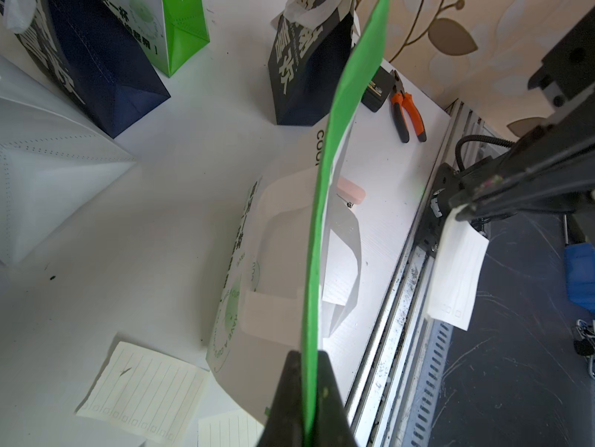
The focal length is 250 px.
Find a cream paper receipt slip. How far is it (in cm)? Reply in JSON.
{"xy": [146, 392], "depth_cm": 26.3}
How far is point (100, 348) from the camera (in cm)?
26.2
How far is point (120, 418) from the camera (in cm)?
25.1
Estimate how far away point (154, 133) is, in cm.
34.4
